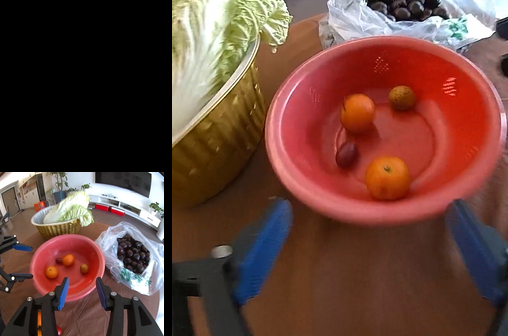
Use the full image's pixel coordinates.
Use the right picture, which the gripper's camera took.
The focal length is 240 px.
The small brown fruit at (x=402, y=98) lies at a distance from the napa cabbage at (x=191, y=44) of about 211 millimeters.
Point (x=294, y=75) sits 219 millimeters from the camera.
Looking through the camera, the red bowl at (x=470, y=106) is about 188 millimeters away.
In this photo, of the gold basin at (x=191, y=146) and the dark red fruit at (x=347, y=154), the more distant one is the dark red fruit.
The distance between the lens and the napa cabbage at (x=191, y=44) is 165 millimeters.
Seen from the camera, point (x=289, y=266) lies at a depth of 189 millimeters.
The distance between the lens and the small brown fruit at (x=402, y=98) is 231 millimeters.
